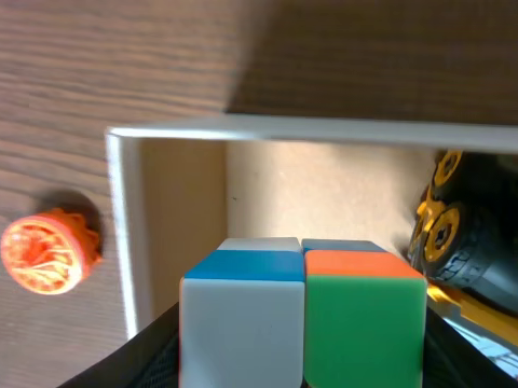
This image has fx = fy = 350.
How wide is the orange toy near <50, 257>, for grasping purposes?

The span of the orange toy near <50, 257> from edge to edge is 2.1 inches.

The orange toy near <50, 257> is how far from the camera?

Seen from the camera, the orange toy near <50, 257> lies at a depth of 8.3 inches.

